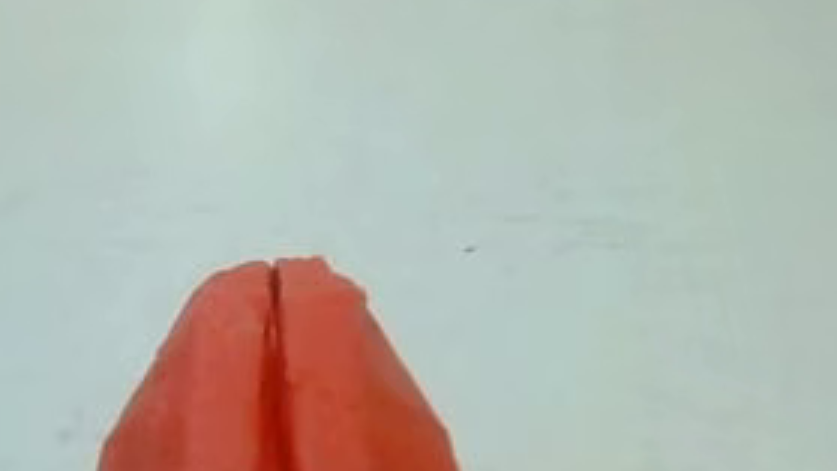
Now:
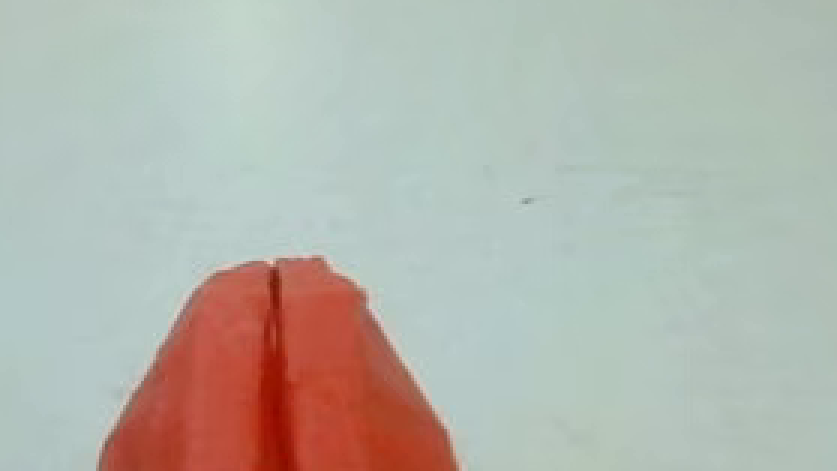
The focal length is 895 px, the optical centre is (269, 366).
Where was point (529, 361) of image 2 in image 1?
[475, 408]
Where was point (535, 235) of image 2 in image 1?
[486, 281]
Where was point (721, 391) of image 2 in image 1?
[659, 442]
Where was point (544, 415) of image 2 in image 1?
[488, 463]
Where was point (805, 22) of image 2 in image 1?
[754, 73]
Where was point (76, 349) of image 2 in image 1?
[30, 387]
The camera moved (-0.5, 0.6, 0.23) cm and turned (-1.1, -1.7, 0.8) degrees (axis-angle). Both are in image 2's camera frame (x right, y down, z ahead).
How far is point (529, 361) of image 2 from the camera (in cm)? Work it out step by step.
Match in image 1: (475, 408)
Lens distortion: small
Without the rotation = (475, 408) rotated by (1.1, 1.7, -0.8) degrees = (503, 388)
Shift in y = 388 − 361 = 27 px
Pixels from centre = 388 − 366 = 22 px
Depth = (focal length × move down − pixels from centre × move ahead) ÷ shift = (895 × 0.6 − 22 × 0.23) ÷ 27 = (537 − 5.06) ÷ 27 = 531.94 ÷ 27 = 19.7 cm
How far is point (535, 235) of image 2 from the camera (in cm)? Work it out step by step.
Match in image 1: (486, 281)
Lens distortion: small
Without the rotation = (486, 281) rotated by (1.1, 1.7, -0.8) degrees = (513, 260)
Shift in y = 260 − 235 = 25 px
Pixels from centre = 260 − 366 = -106 px
Depth = (focal length × move down − pixels from centre × move ahead) ÷ shift = (895 × 0.6 − (-106) × 0.23) ÷ 25 = (537 − (-24.38)) ÷ 25 = 561.38 ÷ 25 = 22.5 cm
